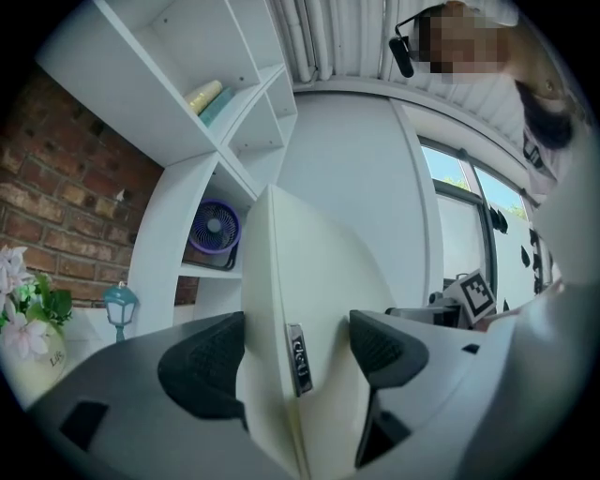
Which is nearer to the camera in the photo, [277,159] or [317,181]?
[277,159]

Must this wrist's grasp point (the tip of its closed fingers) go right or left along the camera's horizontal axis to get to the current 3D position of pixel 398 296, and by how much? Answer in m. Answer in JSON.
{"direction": "right", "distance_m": 0.440}

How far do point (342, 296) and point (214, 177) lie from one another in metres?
0.403

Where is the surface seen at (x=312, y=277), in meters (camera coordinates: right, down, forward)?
(0.008, 0.026, 0.094)

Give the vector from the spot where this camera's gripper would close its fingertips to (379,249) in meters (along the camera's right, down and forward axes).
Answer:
(0.363, -0.008, 0.507)

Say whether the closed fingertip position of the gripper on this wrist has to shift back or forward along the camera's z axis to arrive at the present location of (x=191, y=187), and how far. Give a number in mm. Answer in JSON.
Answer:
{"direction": "forward", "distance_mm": 129}

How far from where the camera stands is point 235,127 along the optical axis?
281mm

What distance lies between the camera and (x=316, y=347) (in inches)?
2.65

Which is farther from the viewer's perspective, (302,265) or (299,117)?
(299,117)

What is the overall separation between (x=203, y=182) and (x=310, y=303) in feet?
0.979

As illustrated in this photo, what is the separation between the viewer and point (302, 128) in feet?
3.098

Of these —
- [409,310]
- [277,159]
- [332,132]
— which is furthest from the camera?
[332,132]

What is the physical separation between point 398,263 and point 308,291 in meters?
0.680

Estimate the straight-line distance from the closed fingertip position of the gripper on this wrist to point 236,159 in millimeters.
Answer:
371

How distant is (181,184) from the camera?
0.250 metres

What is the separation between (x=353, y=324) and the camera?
8.3 cm

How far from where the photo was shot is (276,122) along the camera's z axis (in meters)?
0.477

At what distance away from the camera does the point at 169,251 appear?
8.25 inches

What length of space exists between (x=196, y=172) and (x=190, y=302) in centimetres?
50.4

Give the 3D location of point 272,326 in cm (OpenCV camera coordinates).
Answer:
(-1.4, 4.3, 6.3)

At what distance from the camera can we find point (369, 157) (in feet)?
2.529

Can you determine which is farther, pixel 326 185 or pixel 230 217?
pixel 326 185

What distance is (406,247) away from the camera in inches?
23.44

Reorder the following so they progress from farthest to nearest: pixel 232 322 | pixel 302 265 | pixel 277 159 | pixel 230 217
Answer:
pixel 277 159
pixel 230 217
pixel 302 265
pixel 232 322

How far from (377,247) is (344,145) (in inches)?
27.65

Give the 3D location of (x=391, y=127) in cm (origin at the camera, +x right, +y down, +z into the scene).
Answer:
(72.5, -90.6, 83.3)

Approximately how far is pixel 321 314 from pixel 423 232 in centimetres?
81.4
